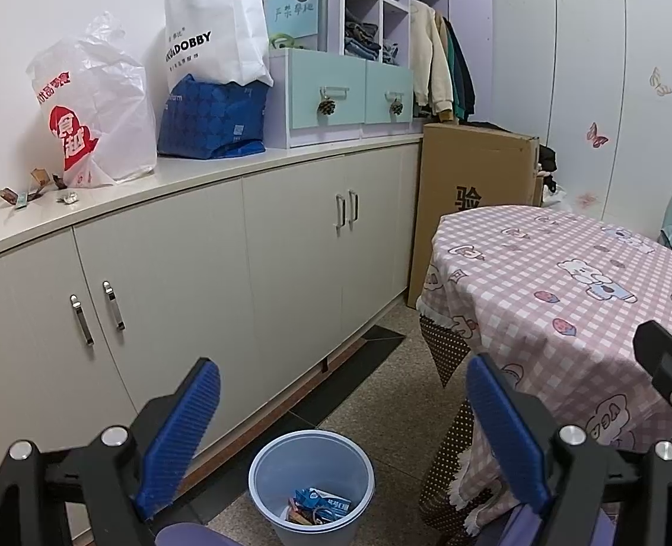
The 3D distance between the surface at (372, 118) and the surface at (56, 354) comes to 121.5 cm.
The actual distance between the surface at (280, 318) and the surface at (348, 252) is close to 33.1 cm.
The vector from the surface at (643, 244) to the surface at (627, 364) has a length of 47.4 cm.
